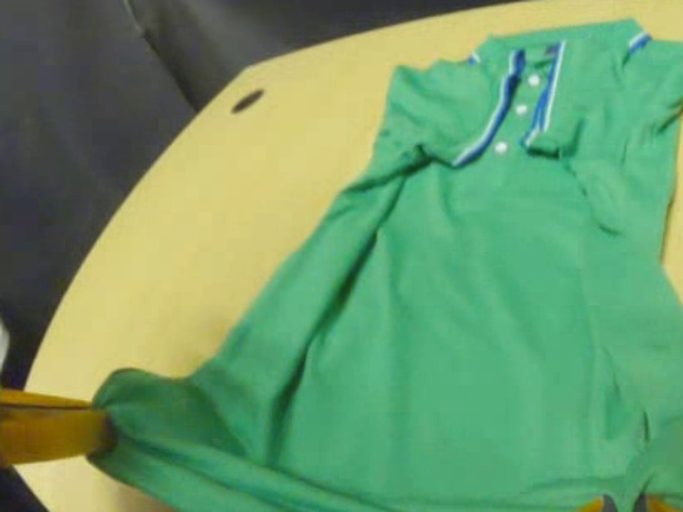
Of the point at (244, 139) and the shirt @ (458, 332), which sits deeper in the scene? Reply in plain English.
In this photo, of the point at (244, 139) and the shirt @ (458, 332), the more distant one is the point at (244, 139).
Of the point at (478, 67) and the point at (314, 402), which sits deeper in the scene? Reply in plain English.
In this photo, of the point at (478, 67) and the point at (314, 402), the more distant one is the point at (478, 67).
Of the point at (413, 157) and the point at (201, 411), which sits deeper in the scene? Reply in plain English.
In this photo, of the point at (413, 157) and the point at (201, 411), the more distant one is the point at (413, 157).
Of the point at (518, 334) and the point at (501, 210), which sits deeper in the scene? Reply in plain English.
In this photo, of the point at (518, 334) and the point at (501, 210), the more distant one is the point at (501, 210).
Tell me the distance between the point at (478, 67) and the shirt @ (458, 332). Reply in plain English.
The point at (478, 67) and the shirt @ (458, 332) are 11.9 in apart.
